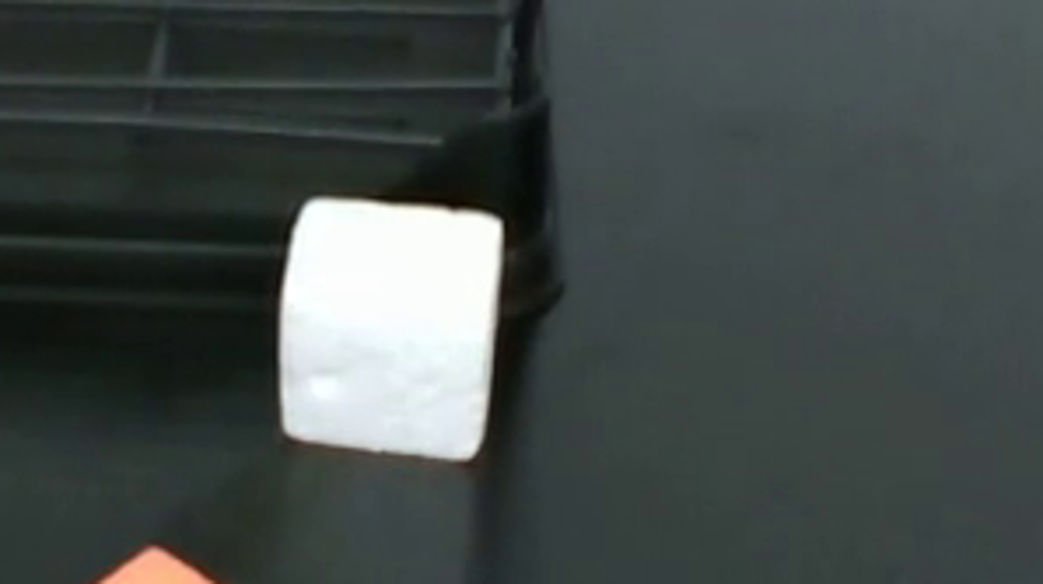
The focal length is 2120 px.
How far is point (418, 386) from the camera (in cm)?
36.3
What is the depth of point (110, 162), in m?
0.41
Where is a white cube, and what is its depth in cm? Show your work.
Location: (390, 316)
Edges: (375, 448), (401, 209)
Size in the image = √((401 - 375)² + (448 - 209)²) = 240 px
Actual size ≈ 4.2 cm
Depth = focal length · actual size / size in the image = 2120 · 4.2 / 240 = 37.1 cm
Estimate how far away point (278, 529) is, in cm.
35.5
